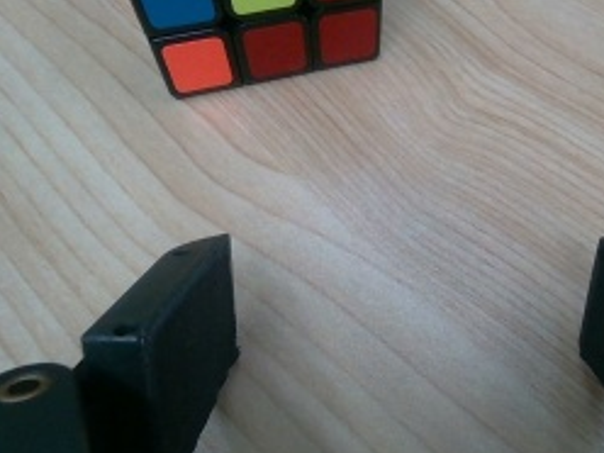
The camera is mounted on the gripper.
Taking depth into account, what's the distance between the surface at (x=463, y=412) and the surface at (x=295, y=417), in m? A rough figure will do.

approx. 0.03 m

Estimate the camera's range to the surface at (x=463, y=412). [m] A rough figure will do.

approx. 0.09 m

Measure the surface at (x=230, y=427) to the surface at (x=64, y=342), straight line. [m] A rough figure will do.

approx. 0.04 m

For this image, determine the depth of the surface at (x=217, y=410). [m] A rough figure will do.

approx. 0.10 m

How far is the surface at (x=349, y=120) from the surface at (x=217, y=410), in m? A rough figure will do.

approx. 0.07 m

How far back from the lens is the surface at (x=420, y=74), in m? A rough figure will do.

approx. 0.14 m

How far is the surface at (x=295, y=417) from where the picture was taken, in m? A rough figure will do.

approx. 0.10 m

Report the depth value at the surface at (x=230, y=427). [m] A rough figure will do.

approx. 0.10 m

